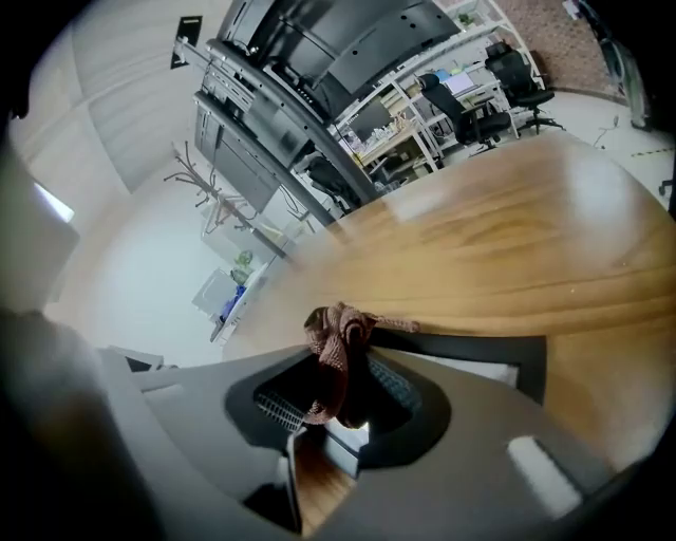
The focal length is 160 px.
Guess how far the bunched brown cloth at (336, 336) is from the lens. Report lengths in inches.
about 3.8 in
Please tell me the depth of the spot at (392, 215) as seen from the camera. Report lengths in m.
about 0.292 m
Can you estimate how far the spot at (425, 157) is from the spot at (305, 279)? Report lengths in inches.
about 95.4 in
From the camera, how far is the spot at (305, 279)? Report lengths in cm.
about 38.6 cm
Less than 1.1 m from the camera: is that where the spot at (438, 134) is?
no
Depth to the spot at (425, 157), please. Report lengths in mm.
about 1782 mm
